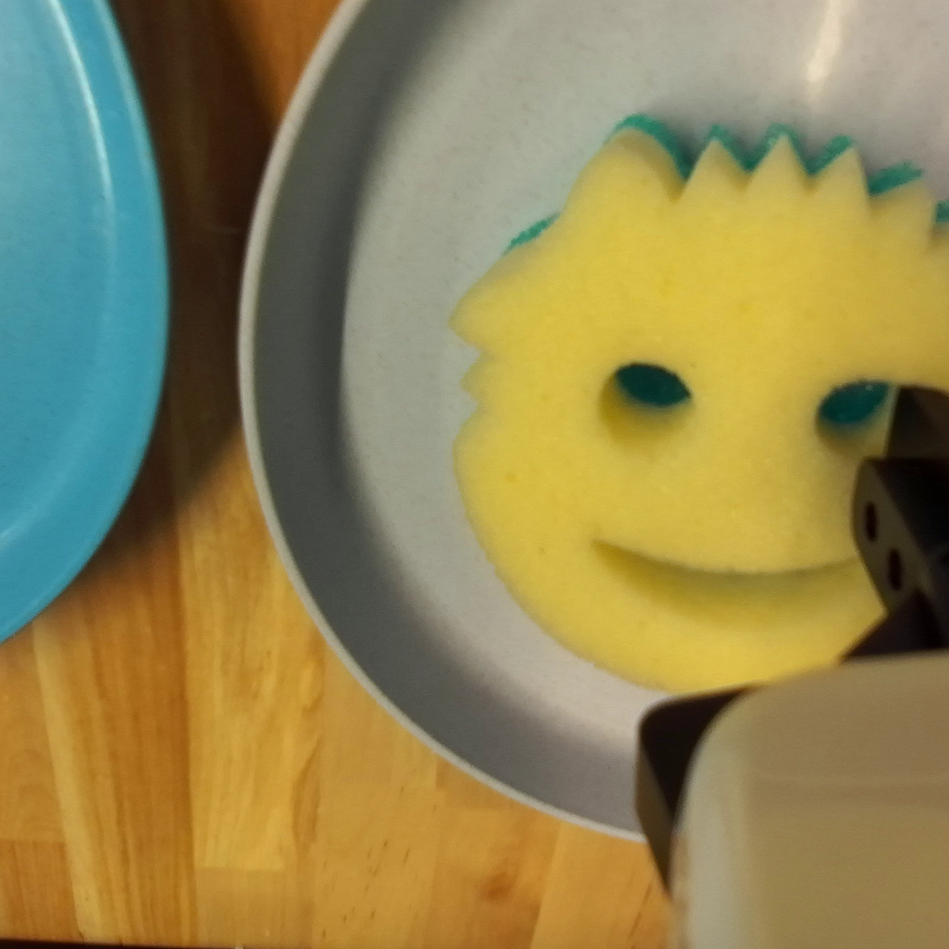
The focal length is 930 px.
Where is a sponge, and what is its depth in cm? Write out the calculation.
Pixel: (743, 475)
Edges: (553, 636), (862, 165)
Span in pixels = √((862 − 553)² + (636 − 165)²) = 563 px
Actual span ≈ 9.4 cm
Distance = focal length × actual span / span in pixels = 930 × 9.4 / 563 = 15.5 cm
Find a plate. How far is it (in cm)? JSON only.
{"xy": [426, 210], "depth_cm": 17.7}
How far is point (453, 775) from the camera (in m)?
0.263
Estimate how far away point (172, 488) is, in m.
0.209
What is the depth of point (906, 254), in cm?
13.9
